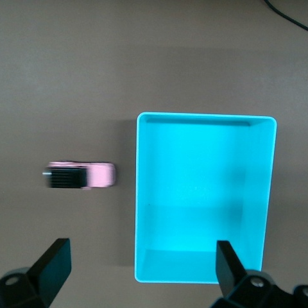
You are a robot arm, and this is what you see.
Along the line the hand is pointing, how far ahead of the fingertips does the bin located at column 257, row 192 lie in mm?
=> 305 millimeters
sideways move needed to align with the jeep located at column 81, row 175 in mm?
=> left 138 millimeters
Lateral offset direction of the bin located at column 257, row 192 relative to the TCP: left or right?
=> right
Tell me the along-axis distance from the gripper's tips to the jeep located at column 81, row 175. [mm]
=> 302 millimeters
